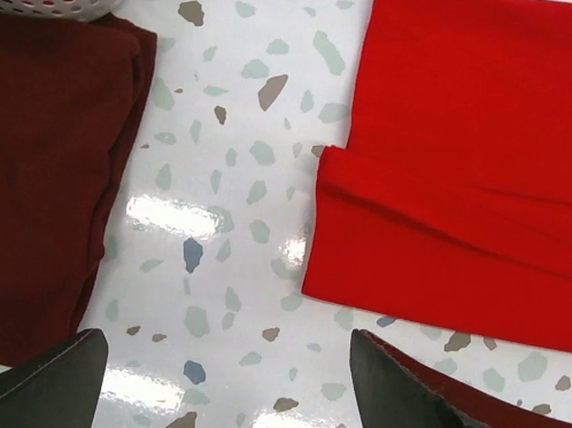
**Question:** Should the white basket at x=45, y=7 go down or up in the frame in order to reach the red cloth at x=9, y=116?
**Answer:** down

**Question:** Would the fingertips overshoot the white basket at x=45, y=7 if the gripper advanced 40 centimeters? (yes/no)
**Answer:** yes

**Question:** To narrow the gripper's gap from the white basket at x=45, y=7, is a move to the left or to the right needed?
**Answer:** left

